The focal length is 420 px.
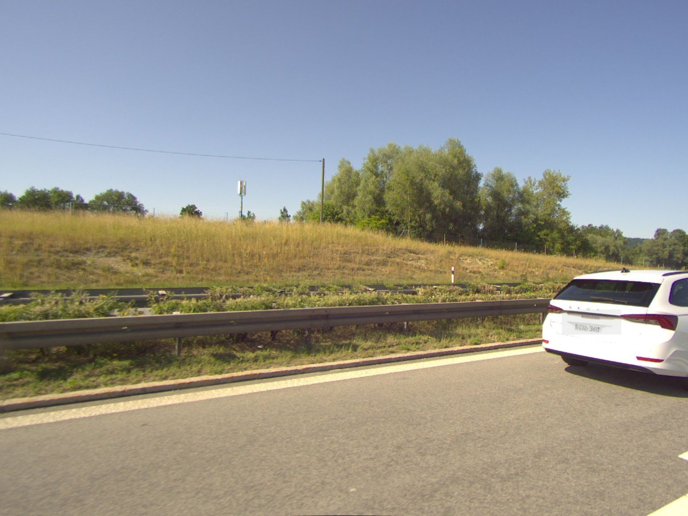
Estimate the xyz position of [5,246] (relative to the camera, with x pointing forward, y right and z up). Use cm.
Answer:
(2068, -1649, 56)

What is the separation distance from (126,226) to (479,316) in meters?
26.4

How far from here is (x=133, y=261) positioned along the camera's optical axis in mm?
23181

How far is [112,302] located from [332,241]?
26.2 metres

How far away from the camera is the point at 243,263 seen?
25.6 m

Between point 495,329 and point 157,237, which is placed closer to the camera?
point 495,329

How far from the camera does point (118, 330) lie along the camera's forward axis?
5.20 meters

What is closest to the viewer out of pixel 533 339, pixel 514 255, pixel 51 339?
pixel 533 339

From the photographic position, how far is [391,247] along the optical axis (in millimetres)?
34307

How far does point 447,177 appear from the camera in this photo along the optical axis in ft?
175

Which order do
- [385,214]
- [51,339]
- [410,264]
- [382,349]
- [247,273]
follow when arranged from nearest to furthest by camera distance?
1. [51,339]
2. [382,349]
3. [247,273]
4. [410,264]
5. [385,214]

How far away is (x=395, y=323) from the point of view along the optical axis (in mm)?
8033

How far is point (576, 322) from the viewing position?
3931 millimetres

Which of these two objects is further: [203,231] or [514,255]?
[514,255]

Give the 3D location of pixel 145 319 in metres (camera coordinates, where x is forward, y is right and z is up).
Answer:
(5.30, -2.47, -0.74)

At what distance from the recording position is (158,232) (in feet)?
84.4

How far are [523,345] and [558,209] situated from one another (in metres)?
72.7

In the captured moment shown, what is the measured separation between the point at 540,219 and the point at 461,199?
19.5 m

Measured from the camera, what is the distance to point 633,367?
4.30m

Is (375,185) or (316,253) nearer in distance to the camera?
(316,253)

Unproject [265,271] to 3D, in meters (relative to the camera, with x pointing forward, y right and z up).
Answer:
(25.61, -4.72, -0.77)

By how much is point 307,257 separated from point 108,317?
23.5 m

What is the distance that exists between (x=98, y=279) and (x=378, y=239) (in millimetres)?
20385
